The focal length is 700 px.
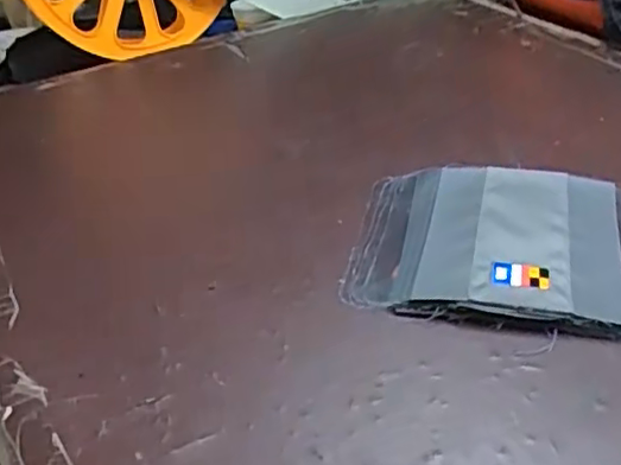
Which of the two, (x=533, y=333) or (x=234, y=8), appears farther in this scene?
(x=234, y=8)

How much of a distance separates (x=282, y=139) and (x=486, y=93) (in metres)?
0.406

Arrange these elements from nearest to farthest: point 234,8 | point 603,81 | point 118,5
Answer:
point 603,81
point 118,5
point 234,8

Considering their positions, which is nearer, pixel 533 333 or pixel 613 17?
pixel 533 333

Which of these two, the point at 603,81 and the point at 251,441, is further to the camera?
the point at 603,81

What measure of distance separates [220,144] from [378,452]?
85.4cm

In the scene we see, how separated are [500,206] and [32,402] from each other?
17.79 inches

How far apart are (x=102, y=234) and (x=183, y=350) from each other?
0.810 metres

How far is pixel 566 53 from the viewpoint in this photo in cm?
102.5

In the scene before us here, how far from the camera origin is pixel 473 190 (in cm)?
70.8

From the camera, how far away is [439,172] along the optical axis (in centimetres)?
75.1

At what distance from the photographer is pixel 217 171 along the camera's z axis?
1.281 meters

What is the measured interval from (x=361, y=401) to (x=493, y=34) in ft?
2.461

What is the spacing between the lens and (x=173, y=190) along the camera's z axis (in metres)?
1.280

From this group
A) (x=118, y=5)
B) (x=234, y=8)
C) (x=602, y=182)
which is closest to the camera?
(x=602, y=182)

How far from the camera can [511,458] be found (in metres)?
0.458

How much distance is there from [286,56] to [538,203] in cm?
66.0

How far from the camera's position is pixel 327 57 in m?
1.091

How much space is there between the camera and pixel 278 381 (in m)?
0.533

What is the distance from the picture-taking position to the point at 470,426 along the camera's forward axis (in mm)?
483

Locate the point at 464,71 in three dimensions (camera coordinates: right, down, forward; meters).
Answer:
(0.223, -0.232, 1.000)

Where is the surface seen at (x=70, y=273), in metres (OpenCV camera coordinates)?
(-0.455, 0.078, 1.338)

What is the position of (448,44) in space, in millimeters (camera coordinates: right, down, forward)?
(209, -286, 1052)
